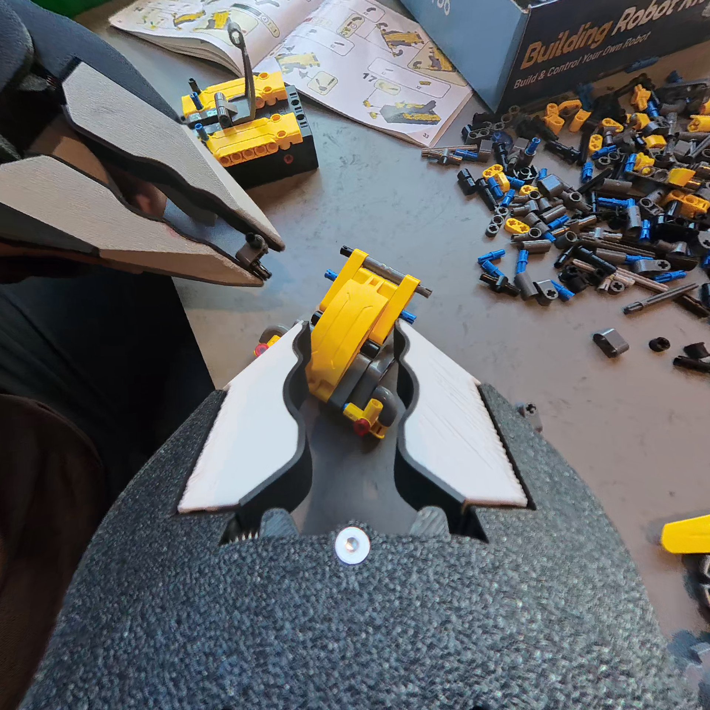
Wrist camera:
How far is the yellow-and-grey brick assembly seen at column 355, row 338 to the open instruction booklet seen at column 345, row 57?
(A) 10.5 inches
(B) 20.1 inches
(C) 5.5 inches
(A) 10.5 inches
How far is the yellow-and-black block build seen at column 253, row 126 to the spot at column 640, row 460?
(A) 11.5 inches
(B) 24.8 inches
(A) 11.5 inches
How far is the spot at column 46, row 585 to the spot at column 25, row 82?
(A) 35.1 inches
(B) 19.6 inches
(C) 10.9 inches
(C) 10.9 inches
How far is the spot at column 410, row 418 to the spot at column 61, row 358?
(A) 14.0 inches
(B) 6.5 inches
(A) 14.0 inches
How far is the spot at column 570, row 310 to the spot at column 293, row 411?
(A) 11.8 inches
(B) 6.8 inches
(B) 6.8 inches
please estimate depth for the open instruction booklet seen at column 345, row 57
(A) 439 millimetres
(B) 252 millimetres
(B) 252 millimetres
